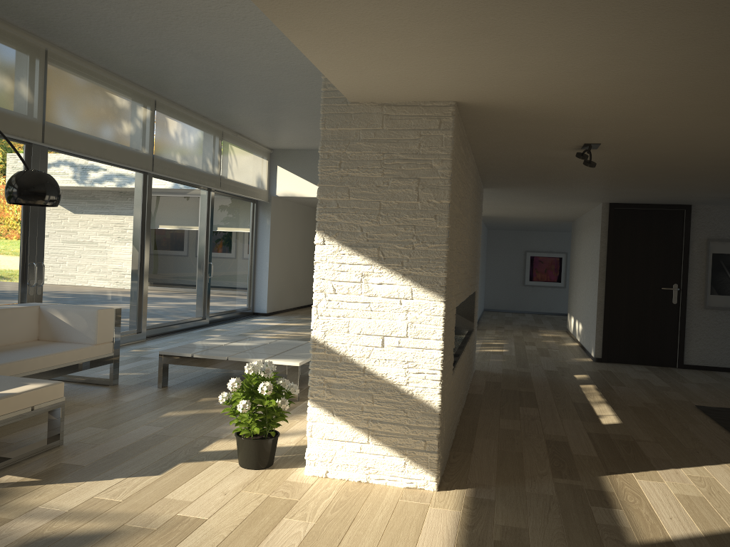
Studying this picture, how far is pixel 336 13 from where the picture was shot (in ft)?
6.79

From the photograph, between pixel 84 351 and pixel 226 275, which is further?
pixel 226 275

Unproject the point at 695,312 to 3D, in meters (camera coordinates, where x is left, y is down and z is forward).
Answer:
(-3.91, 0.56, 7.49)

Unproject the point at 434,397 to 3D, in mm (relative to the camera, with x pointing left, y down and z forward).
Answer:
(-348, 664, 3166)

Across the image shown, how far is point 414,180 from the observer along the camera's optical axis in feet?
10.4

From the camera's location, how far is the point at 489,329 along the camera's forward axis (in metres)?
11.0

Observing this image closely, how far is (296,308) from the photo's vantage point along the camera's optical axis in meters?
13.1

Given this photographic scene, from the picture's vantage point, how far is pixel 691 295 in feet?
24.6

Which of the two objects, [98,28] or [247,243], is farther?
[247,243]

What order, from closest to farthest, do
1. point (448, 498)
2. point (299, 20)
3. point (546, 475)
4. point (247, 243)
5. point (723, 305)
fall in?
1. point (299, 20)
2. point (448, 498)
3. point (546, 475)
4. point (723, 305)
5. point (247, 243)

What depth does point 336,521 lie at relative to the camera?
276 centimetres

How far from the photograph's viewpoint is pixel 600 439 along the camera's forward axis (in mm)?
4255

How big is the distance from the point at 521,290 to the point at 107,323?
37.5 ft

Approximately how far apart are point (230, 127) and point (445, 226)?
23.8 ft

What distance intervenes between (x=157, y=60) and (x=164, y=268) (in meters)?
3.01

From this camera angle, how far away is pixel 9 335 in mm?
4799

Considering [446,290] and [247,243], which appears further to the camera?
[247,243]

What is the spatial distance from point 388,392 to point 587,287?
624 cm

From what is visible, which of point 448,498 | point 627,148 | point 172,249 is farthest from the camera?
point 172,249

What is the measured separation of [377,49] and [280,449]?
2.39 meters

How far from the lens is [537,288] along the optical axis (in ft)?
48.8

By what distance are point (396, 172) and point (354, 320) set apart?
2.58ft

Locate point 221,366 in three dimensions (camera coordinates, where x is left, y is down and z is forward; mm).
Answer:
(1160, 817, 5104)
